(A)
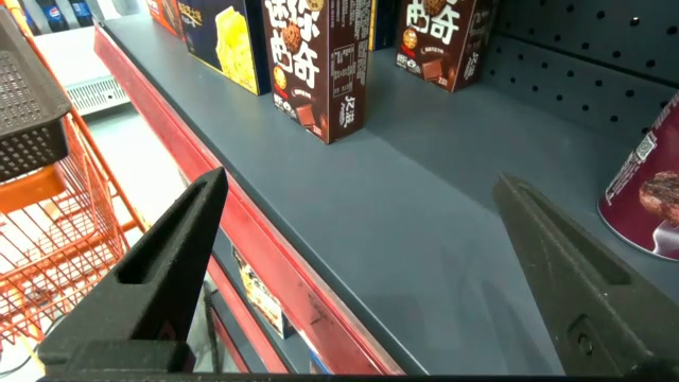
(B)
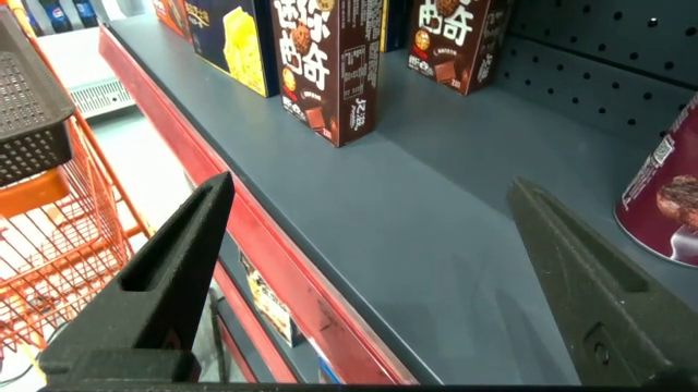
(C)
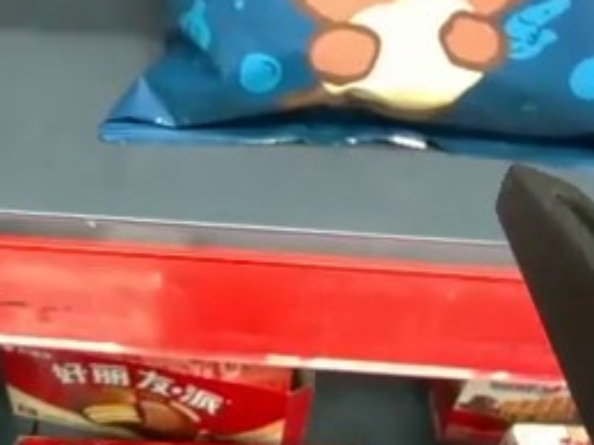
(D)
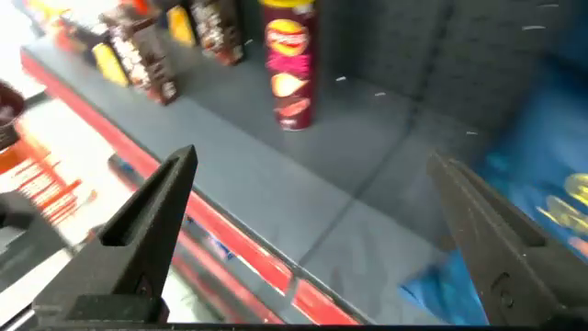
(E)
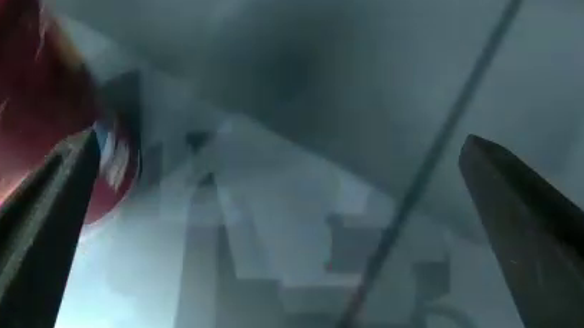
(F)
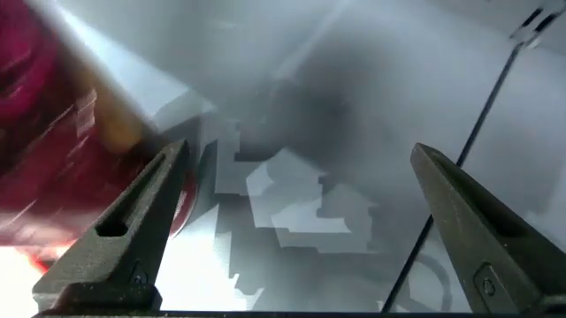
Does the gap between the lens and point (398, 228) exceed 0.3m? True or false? false
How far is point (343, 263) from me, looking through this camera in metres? ~0.165m
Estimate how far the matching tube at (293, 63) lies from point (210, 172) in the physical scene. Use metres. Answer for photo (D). ~0.198m
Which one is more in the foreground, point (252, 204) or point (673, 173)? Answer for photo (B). point (673, 173)
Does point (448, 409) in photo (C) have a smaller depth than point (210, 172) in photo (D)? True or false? false
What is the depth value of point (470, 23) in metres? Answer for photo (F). ~0.214m
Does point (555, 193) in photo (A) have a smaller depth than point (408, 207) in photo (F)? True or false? false
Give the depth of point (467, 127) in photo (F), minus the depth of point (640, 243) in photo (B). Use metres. -0.051m
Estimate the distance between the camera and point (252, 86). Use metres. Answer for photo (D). ~0.565m
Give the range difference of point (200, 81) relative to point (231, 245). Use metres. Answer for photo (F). ~0.040m
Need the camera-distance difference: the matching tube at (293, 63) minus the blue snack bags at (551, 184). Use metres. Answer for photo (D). ~0.175m
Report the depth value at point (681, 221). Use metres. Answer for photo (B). ~0.222m
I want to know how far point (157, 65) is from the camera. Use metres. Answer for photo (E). ~0.244m
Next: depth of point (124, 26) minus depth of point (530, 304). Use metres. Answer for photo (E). ~0.160m
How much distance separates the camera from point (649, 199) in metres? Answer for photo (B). ~0.239m
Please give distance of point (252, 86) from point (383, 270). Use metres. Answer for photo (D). ~0.394m
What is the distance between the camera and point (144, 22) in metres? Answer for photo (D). ~0.461m
